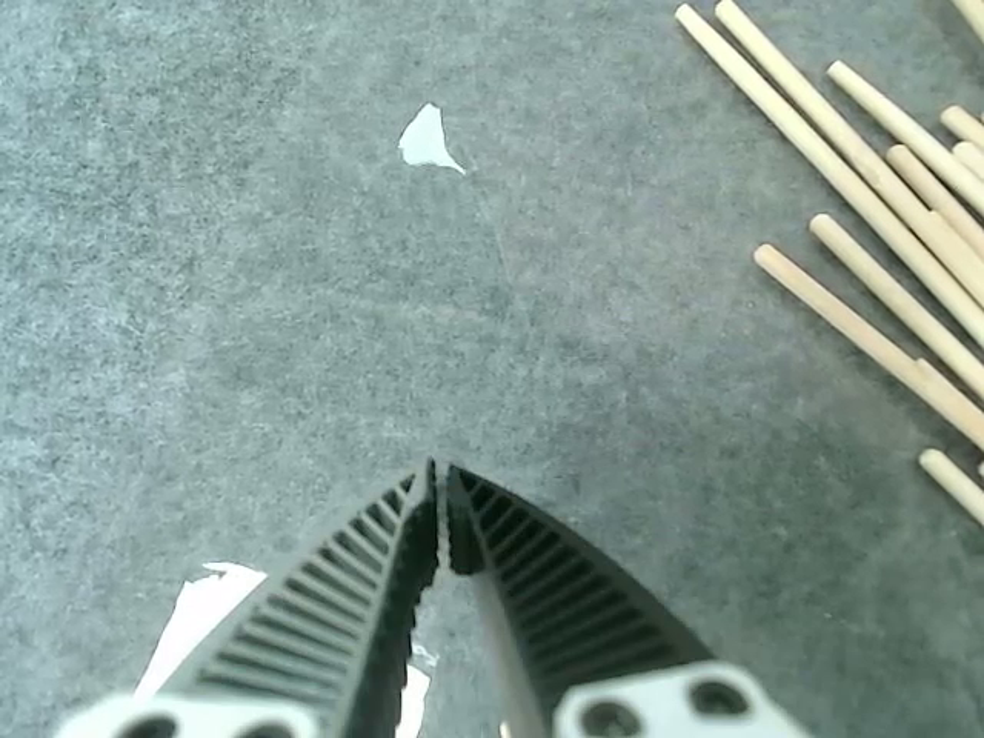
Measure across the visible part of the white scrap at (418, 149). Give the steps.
True size ≈ 1.4 cm
Endpoints: (401, 156), (444, 139)
Size in pixels = √((444 − 401)² + (156 − 139)²) = 46 px
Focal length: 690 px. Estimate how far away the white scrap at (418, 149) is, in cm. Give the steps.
Distance from the camera = focal length × true size / size in pixels = 690 × 1.4 / 46 = 21.0 cm
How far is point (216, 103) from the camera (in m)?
0.21
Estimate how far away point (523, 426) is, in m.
0.19
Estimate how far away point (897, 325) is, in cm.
18.2
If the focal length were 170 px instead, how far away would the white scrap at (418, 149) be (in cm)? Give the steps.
Distance from the camera = focal length × true size / size in pixels = 170 × 1.4 / 46 = 5.2 cm
